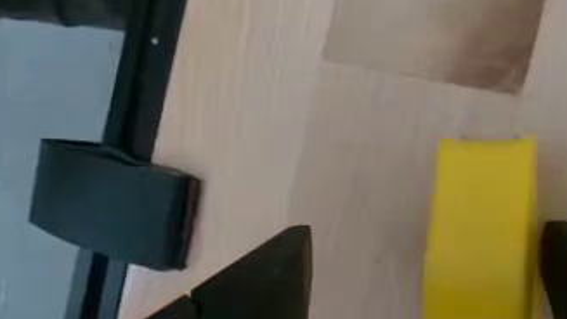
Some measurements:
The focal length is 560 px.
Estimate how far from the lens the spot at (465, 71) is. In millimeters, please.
109mm
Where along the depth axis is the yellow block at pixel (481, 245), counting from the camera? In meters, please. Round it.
0.09m
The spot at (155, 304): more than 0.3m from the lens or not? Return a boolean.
false
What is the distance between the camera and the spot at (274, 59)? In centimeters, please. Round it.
13cm
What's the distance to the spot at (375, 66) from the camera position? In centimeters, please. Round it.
12cm
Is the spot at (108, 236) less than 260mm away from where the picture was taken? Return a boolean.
true
